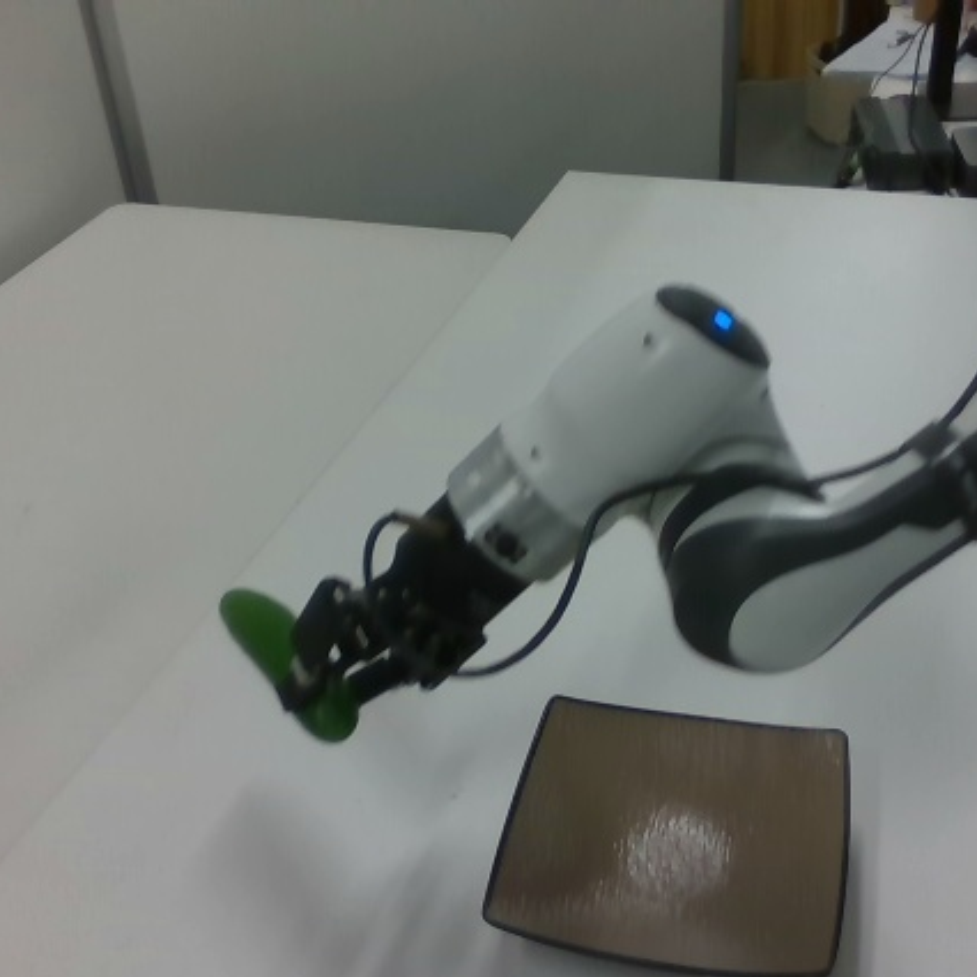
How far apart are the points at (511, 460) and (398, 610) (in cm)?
12.0
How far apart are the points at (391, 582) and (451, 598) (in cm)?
3.8
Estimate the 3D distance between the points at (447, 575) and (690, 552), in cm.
14.1
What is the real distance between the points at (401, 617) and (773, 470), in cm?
23.2
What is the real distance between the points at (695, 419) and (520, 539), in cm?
11.5
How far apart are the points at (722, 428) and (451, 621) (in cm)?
18.8
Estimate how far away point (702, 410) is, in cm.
72.9
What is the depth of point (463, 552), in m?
0.785
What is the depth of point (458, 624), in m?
0.808
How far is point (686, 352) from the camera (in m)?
0.715
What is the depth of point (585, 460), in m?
0.746
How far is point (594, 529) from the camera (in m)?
0.778
